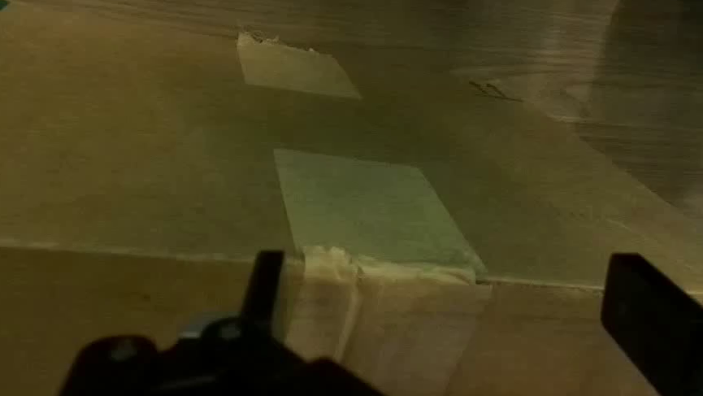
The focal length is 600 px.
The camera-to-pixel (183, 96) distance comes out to 286 mm.
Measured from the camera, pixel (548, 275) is 220 mm away.
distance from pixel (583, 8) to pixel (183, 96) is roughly 325 mm
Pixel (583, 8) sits 459 mm from the camera.
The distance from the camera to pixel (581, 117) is 507 mm.
